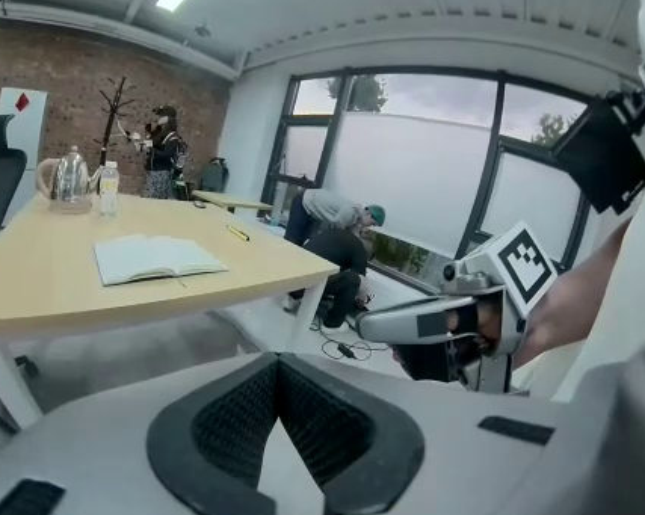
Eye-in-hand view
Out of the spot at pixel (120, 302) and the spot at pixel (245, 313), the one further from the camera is the spot at pixel (245, 313).
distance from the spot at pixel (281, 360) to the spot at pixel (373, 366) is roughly 165 centimeters
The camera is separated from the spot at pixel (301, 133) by 299 centimeters.
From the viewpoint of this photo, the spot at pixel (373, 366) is 154 centimeters away.
